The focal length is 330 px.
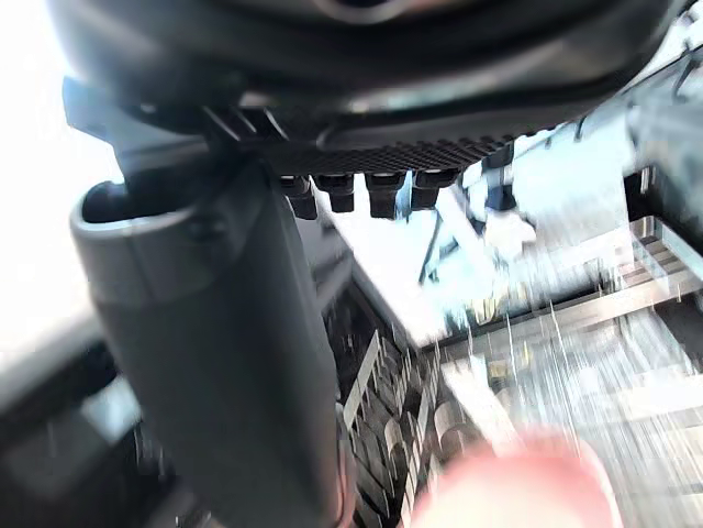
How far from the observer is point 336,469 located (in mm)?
80

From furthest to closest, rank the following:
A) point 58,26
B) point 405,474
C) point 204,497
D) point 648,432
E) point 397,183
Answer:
1. point 648,432
2. point 405,474
3. point 397,183
4. point 204,497
5. point 58,26

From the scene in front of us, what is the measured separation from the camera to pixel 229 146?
54 millimetres

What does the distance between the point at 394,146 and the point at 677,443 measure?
826mm

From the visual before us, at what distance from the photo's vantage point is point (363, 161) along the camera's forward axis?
7.0 cm

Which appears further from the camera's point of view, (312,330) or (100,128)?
(312,330)

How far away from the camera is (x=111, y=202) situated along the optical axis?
0.172ft

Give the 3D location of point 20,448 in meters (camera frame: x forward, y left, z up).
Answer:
(0.157, 0.168, -0.088)

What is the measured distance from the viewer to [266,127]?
0.052m

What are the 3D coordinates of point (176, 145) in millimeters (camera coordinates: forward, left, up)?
(51, 29, 19)

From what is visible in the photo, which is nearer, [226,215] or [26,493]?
[226,215]

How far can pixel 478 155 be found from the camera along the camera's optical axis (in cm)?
7.1

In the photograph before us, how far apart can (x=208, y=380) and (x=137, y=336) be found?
1.3 centimetres

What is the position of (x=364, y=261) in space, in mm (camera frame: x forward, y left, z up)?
(520, -6, 11)

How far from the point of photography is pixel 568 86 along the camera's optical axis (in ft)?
0.150

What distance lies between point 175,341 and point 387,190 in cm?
8.4

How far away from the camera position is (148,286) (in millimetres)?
50

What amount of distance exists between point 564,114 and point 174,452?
0.291 ft

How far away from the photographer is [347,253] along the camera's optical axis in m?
0.493

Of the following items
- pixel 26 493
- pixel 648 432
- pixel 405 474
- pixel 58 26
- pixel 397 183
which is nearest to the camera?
pixel 58 26

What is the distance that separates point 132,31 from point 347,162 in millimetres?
40

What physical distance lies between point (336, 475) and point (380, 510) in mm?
325

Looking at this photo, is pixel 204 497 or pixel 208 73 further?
pixel 204 497
